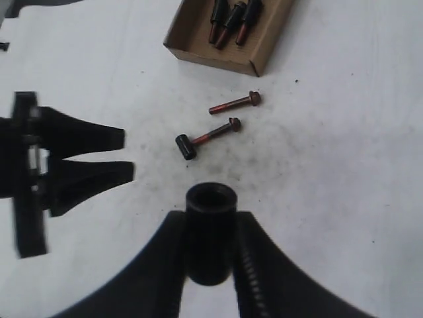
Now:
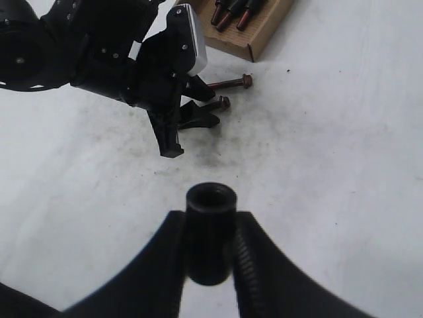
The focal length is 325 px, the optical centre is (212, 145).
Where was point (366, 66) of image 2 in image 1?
[379, 65]
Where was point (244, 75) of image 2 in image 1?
[250, 93]
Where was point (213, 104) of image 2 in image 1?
[223, 127]
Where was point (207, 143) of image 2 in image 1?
[224, 169]
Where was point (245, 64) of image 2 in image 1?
[250, 81]
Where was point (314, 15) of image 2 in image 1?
[315, 18]
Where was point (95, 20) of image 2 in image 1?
moved
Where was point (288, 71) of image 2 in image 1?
[296, 81]
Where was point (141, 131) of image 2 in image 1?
[155, 164]
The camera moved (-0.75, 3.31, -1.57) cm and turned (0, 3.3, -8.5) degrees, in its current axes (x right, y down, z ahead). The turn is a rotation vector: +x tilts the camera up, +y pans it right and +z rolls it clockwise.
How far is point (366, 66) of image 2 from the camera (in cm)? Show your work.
Match in image 1: (379, 65)
Lens distortion: small
With the camera's turn undone = (379, 65) rotated by (0, -3.3, 8.5) degrees = (366, 91)
Disparity in y = 91 - 66 = 25 px
Pixels from centre = 91 - 145 = -54 px
Depth = (focal length · move down - pixels from centre · move ahead) / disparity = (325 · 3.31 - (-54) · (-1.57)) / 25 = (1075.75 - 84.78) / 25 = 990.97 / 25 = 39.6 cm
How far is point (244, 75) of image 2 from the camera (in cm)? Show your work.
Match in image 1: (250, 93)
Lens distortion: small
With the camera's turn undone = (250, 93) rotated by (0, -3.3, 8.5) degrees = (238, 98)
Disparity in y = 98 - 75 = 23 px
Pixels from centre = 98 - 145 = -47 px
Depth = (focal length · move down - pixels from centre · move ahead) / disparity = (325 · 3.31 - (-47) · (-1.57)) / 23 = (1075.75 - 73.79) / 23 = 1001.96 / 23 = 43.6 cm
